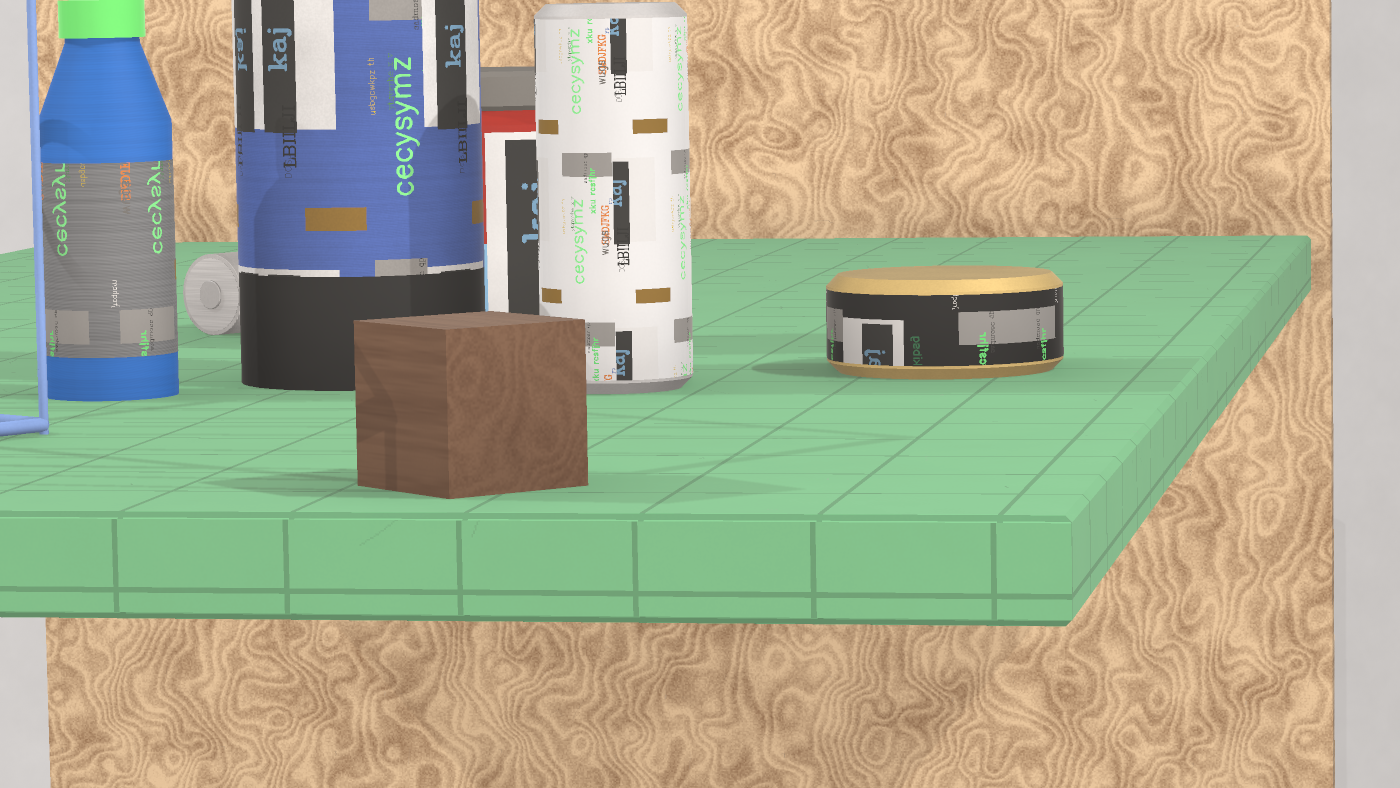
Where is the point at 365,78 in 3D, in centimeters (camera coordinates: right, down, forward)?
(-11.7, -11.0, 165.5)

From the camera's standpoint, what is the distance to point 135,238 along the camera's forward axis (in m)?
1.639

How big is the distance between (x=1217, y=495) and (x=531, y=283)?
768 mm

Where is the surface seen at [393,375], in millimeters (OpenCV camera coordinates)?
(-87, -5, 1346)

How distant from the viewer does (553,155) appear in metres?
1.633

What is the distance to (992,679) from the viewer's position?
2.506 meters

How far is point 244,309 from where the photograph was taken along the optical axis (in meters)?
1.691

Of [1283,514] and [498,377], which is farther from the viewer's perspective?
[1283,514]

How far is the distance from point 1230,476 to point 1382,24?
2463 millimetres

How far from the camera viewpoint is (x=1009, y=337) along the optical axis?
1.669 meters

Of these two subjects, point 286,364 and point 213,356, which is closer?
point 286,364

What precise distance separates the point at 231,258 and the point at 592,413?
0.386m

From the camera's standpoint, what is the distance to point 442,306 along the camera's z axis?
5.493 ft

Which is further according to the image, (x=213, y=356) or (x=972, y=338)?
(x=213, y=356)

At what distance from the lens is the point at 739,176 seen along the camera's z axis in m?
2.504

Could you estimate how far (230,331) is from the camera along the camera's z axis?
1919 millimetres

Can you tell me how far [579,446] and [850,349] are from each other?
343 millimetres
